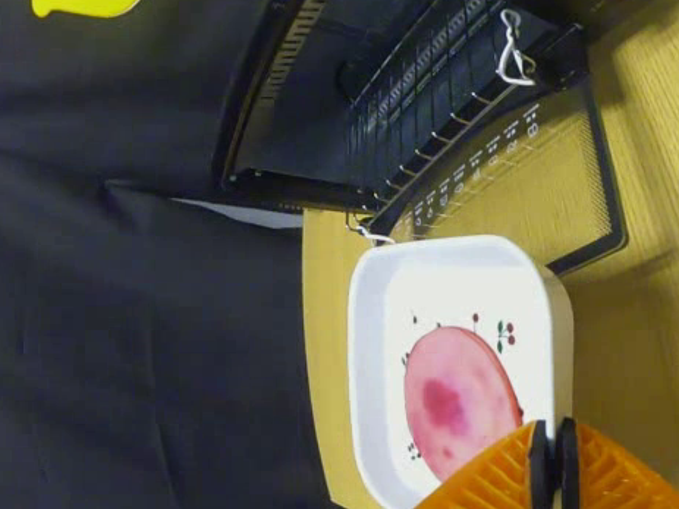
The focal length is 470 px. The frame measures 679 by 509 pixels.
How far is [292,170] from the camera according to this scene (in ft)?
1.33

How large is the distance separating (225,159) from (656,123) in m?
0.27

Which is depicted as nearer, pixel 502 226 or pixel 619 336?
pixel 619 336

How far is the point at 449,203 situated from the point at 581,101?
144 mm

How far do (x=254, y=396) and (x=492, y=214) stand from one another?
582 mm

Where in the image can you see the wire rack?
(415, 81)

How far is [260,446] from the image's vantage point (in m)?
0.71

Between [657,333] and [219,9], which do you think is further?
[219,9]

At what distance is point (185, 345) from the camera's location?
0.74 meters

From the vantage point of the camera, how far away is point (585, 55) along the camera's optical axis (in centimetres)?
19.3

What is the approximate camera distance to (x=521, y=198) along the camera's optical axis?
0.910 ft

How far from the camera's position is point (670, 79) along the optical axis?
0.569ft

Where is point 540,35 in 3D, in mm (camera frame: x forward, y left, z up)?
(193, -88, 124)

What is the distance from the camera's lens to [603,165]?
21.4 centimetres

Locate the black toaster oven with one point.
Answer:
[305,34]

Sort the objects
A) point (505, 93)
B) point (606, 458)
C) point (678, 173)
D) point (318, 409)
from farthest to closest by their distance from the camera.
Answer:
1. point (318, 409)
2. point (505, 93)
3. point (678, 173)
4. point (606, 458)

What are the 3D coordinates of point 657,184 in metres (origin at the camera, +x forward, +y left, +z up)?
(0.181, -0.146, 0.038)

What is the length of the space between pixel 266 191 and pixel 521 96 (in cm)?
21.7

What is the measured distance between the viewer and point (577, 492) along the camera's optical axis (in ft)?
0.29

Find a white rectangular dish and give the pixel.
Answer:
[387, 343]
